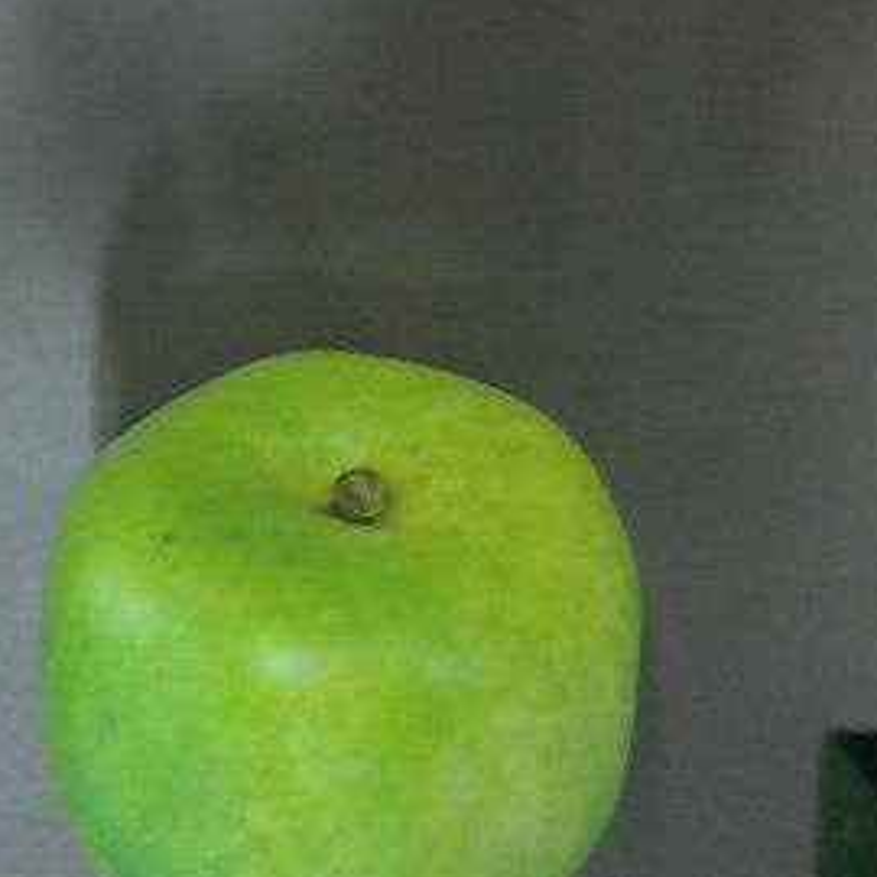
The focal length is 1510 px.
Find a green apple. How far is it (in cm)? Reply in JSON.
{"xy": [342, 596], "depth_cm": 17.4}
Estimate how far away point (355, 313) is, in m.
0.231
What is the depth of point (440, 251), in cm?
22.8
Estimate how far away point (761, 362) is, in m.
0.233
